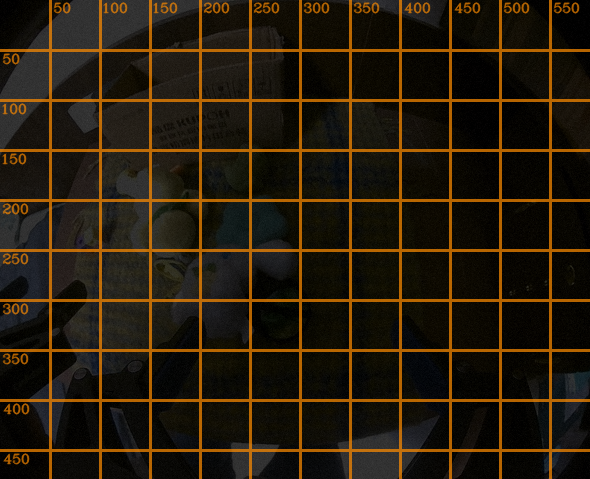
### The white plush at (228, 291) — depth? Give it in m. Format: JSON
{"estimate_m": 0.167}

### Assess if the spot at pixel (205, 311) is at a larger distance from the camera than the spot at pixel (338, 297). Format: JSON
{"estimate": false}

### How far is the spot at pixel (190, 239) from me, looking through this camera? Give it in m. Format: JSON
{"estimate_m": 0.234}

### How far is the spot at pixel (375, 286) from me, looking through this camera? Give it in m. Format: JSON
{"estimate_m": 0.245}

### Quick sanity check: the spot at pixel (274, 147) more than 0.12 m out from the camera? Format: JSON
{"estimate": true}

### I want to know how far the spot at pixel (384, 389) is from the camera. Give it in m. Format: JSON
{"estimate_m": 0.210}

